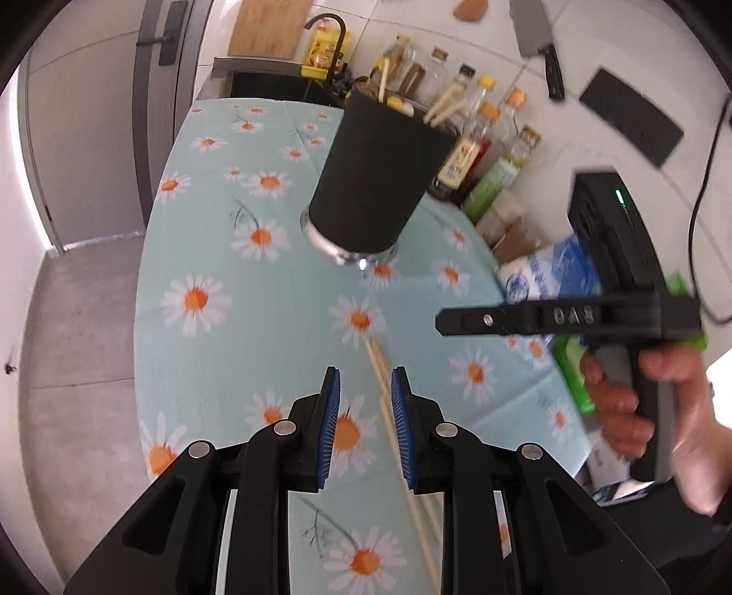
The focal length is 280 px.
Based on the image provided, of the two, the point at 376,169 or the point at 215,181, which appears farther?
the point at 215,181

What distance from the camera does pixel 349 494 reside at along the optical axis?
171mm

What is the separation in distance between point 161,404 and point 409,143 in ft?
0.894

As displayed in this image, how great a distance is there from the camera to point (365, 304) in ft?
0.904

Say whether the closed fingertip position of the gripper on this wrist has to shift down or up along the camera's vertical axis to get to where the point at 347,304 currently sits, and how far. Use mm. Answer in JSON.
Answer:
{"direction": "up", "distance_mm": 36}

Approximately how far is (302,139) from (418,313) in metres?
0.378

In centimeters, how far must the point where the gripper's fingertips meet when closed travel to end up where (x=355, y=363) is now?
10.6

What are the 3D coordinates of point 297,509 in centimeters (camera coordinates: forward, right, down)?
(15.2, -4.8, 13.8)

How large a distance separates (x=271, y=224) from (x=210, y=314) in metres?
0.128

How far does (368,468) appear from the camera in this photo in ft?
0.613

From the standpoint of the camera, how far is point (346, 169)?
0.752ft

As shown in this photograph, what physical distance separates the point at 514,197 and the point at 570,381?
0.976 feet

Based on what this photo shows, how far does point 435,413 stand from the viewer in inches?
3.41

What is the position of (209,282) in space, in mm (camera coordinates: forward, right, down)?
(223, -140, -21)

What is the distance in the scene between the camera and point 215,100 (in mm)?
451

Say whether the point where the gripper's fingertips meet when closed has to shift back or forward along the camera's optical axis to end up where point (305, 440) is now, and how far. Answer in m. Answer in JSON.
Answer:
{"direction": "back", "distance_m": 0.055}

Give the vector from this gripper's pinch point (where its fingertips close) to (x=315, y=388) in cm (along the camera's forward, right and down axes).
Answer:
(7.9, -4.0, 2.9)

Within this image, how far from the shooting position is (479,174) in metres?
0.441

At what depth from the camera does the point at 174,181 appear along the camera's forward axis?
273mm

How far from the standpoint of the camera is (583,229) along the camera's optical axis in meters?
0.153

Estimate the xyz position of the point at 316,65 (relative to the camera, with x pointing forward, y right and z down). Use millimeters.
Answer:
(759, -191, -898)

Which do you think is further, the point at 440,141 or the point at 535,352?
the point at 535,352

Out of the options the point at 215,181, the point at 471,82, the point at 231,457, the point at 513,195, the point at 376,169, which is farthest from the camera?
the point at 471,82

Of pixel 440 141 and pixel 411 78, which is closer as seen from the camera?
pixel 440 141

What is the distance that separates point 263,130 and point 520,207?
460 mm

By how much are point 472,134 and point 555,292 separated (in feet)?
0.918

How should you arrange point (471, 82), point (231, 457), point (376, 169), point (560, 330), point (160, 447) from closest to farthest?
1. point (231, 457)
2. point (560, 330)
3. point (160, 447)
4. point (376, 169)
5. point (471, 82)
